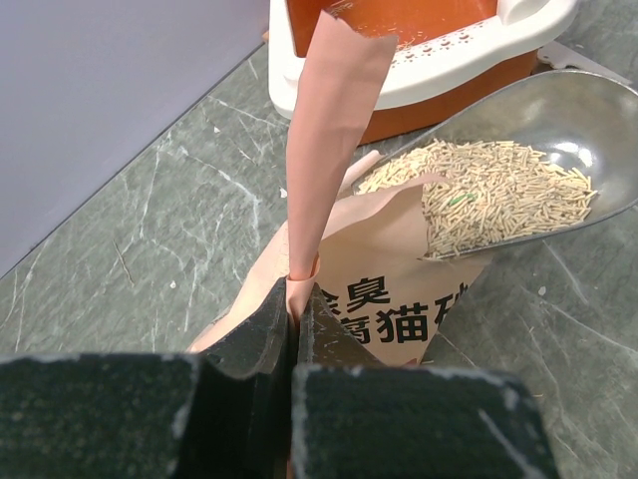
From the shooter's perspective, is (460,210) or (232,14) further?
(232,14)

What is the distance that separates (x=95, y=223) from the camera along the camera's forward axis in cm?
60.1

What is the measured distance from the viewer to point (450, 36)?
0.348 m

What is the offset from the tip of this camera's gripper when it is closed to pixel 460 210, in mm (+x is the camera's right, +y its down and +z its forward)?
(77, -34, 45)

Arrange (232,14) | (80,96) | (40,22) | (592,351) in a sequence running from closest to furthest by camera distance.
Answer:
(592,351) → (40,22) → (80,96) → (232,14)

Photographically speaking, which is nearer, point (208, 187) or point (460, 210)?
point (460, 210)

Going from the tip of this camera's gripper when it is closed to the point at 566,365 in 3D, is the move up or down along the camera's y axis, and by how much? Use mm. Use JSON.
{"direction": "down", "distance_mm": 76}

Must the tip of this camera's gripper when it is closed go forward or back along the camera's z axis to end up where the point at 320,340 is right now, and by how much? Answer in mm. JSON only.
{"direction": "back", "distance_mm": 62}

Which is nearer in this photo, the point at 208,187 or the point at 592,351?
the point at 592,351

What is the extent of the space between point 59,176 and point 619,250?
735 millimetres

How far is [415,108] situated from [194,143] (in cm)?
34.9

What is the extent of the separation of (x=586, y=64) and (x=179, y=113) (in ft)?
1.898

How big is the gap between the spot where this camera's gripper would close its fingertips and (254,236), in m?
0.327

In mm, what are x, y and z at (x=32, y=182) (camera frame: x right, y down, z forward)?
(-444, -93, 600)

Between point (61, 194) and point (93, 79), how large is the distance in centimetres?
19.7

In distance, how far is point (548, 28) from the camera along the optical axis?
0.309m

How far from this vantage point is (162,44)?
0.597 meters

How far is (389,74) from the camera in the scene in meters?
0.348

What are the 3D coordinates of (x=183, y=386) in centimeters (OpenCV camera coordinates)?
(-1.2, 1.3, 3.4)

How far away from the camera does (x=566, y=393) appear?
28.4 cm

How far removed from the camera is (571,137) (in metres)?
0.200

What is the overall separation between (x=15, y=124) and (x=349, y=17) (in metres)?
0.509

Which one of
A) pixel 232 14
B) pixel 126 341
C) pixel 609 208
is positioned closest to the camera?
pixel 609 208

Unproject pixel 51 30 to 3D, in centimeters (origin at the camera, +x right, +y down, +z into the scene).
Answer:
(-35.1, -27.9, 51.0)

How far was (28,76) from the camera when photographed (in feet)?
1.717

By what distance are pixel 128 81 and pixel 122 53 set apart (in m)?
0.040

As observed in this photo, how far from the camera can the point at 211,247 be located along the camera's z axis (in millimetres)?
484
